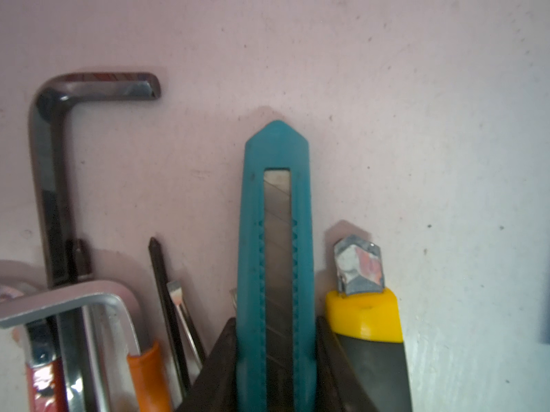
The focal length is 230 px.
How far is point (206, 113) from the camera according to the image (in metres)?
0.090

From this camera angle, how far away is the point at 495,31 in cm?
9.4

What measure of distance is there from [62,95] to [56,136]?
0.014 meters

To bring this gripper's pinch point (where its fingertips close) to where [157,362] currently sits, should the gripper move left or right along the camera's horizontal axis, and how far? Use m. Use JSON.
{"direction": "left", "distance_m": 0.046}

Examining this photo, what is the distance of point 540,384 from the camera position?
113mm

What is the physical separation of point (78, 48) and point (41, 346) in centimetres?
10.7

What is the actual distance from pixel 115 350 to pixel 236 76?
0.119m

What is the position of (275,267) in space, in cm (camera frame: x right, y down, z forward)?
(0.0, 1.9, 7.8)

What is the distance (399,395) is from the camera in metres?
0.094

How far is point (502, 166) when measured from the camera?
10.0 cm

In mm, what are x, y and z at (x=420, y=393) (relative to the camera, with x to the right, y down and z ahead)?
(68, 82, 110)

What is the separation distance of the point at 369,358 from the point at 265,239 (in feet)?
0.201

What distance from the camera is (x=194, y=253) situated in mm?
96

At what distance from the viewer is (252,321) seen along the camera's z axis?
0.076 m

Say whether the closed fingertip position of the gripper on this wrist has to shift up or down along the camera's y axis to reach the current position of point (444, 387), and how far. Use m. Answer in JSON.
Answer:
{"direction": "down", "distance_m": 0.030}

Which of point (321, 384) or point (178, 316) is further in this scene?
point (178, 316)

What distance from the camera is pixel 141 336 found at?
92 mm

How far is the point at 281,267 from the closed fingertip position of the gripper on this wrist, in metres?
0.034

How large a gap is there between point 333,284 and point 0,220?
13.7cm

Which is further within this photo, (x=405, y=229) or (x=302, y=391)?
(x=405, y=229)

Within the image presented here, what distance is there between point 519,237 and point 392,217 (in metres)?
0.060

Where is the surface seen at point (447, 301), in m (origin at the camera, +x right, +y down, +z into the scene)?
(0.078, 0.040, 0.106)

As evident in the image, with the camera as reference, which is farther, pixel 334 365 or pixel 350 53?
pixel 350 53

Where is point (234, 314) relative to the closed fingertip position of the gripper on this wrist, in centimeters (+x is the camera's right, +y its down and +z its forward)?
(-1.5, -0.6, 0.5)

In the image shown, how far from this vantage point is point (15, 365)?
97 mm
